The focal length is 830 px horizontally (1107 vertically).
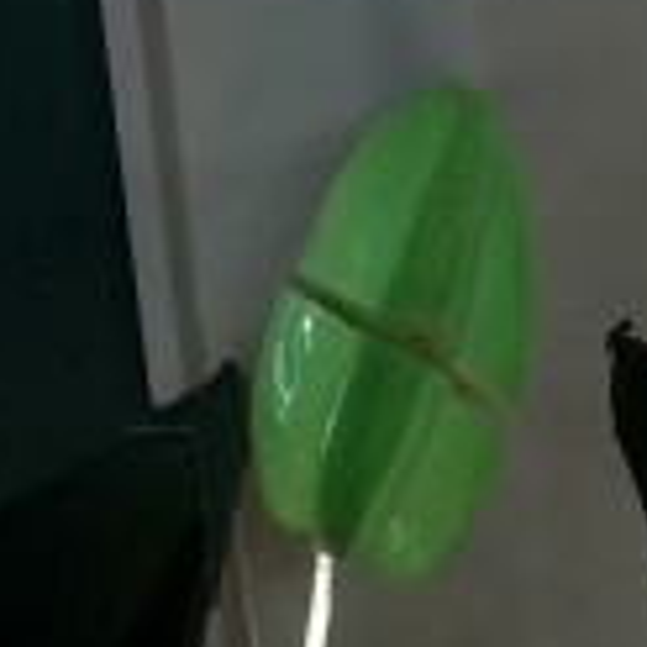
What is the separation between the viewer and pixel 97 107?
15.7cm

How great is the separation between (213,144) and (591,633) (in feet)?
0.419

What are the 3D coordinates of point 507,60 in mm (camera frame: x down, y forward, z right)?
(-43, 177, 40)

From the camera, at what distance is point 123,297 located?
0.534 ft

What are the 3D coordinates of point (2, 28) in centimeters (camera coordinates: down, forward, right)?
(-4.0, 15.1, -5.8)

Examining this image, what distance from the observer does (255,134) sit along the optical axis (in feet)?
0.539

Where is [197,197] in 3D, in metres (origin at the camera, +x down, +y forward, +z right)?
(-0.019, 0.163, -0.024)

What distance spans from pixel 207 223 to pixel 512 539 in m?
0.090

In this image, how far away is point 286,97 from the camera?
16.5cm

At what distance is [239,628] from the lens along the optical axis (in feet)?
0.580

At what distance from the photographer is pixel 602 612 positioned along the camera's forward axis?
20.2 centimetres

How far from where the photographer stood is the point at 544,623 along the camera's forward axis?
7.78 inches

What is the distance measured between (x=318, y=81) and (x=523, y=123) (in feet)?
0.156

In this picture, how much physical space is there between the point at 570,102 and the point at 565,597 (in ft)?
0.292

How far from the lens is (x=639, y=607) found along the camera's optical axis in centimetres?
20.5

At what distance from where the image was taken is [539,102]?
0.591 ft
